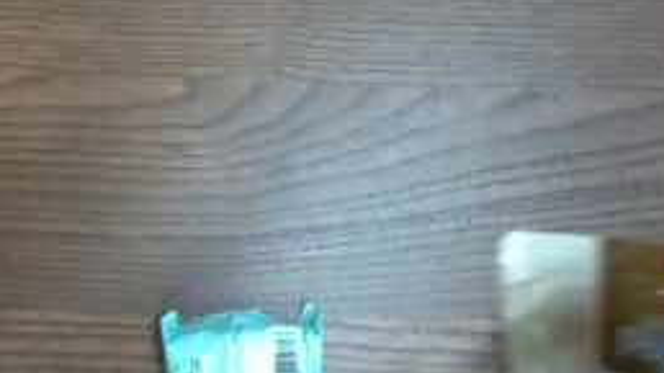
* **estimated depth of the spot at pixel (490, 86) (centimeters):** 45.9
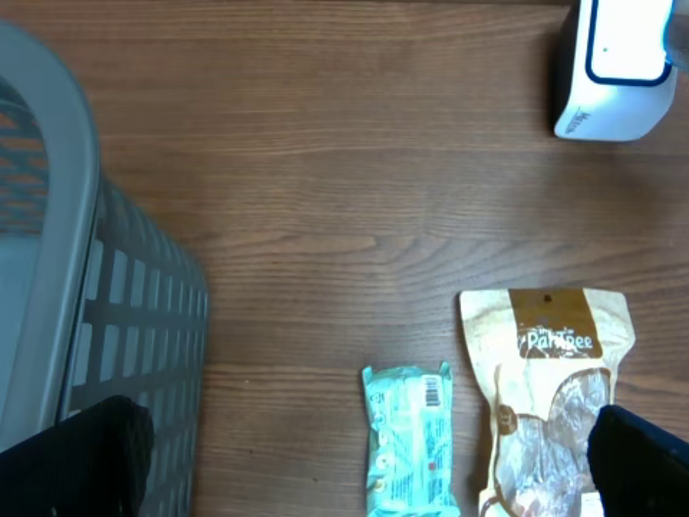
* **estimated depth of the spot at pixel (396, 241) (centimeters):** 43.9
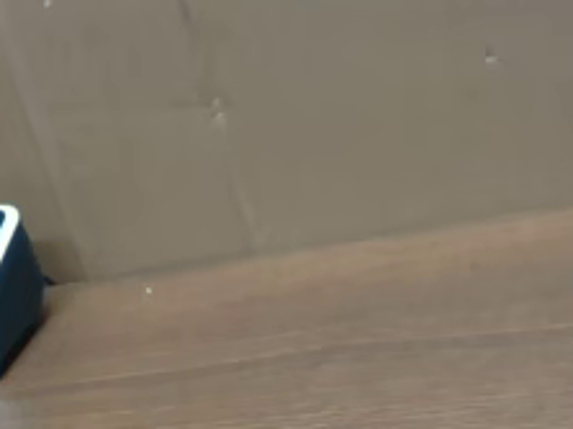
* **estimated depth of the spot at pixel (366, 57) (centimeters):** 59.4
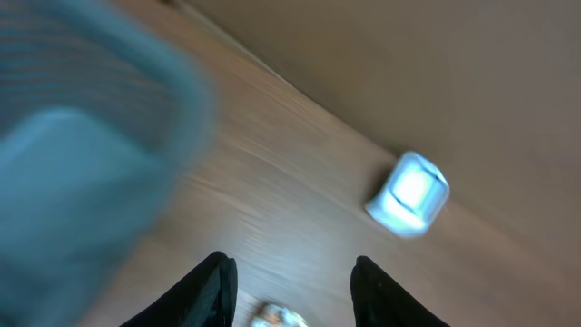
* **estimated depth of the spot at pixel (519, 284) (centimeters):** 63.1
